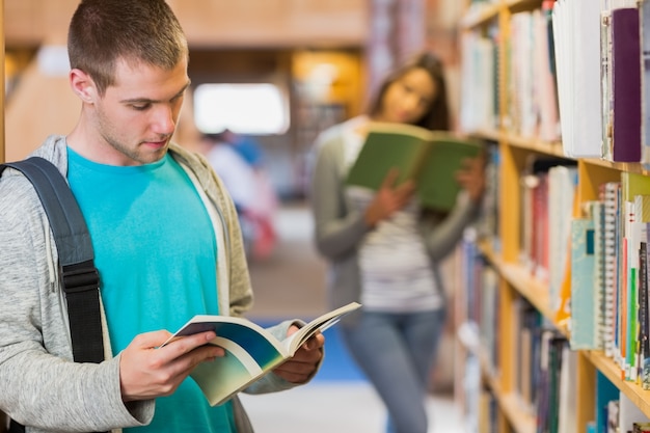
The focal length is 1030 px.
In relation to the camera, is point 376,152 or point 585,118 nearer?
point 585,118

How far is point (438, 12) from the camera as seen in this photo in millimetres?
5355

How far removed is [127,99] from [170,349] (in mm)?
434

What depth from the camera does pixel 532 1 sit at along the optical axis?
313 cm

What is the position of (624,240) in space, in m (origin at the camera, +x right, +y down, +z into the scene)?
(0.55, 0.04, 1.91)

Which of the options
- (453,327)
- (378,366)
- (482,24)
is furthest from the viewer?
(453,327)

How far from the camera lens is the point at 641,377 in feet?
6.08

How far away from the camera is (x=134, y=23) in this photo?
1743 millimetres

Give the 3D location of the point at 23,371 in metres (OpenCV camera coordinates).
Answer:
(-0.47, 0.24, 1.60)

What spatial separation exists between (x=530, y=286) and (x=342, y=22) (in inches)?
223

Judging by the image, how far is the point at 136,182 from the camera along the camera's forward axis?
1839 millimetres

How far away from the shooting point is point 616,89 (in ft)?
5.63

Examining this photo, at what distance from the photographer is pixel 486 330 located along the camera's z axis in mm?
3980

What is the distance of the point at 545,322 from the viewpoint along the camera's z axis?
10.2ft

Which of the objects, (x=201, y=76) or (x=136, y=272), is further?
(x=201, y=76)

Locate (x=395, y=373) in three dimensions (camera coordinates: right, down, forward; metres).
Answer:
(0.24, 0.53, 3.46)

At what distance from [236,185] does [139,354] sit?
8628mm

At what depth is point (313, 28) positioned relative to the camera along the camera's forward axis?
845cm

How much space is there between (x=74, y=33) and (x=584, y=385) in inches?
52.5

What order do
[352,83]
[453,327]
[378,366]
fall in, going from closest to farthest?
1. [378,366]
2. [453,327]
3. [352,83]

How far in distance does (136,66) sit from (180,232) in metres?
0.32

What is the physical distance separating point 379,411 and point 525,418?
2170 mm
